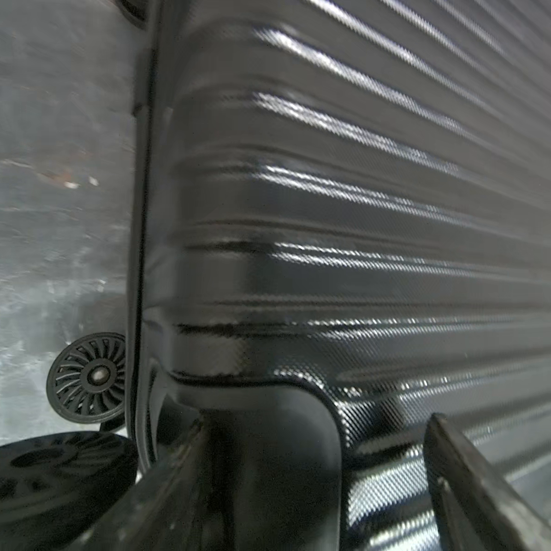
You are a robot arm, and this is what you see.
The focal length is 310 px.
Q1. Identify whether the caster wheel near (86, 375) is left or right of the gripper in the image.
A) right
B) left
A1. B

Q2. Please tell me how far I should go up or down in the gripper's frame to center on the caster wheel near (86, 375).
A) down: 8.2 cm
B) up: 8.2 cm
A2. A

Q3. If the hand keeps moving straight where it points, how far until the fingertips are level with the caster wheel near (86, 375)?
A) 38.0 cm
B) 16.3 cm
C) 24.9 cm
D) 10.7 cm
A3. D

